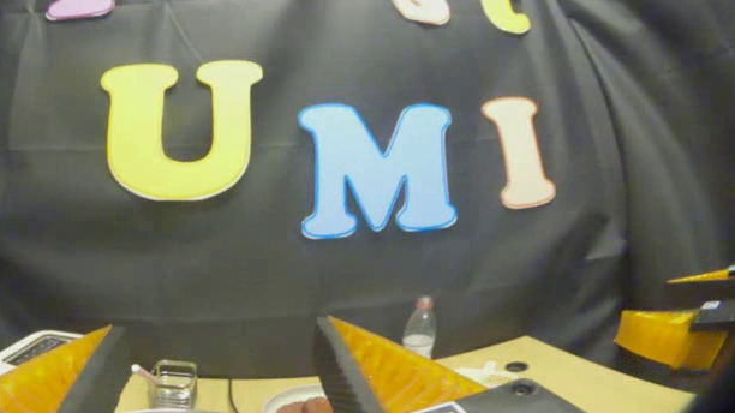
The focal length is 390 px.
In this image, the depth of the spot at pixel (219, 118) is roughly 715 millimetres.
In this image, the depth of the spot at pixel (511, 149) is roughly 969 millimetres.
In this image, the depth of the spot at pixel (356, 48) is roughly 850 millimetres.
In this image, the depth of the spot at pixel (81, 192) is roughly 602 millimetres.
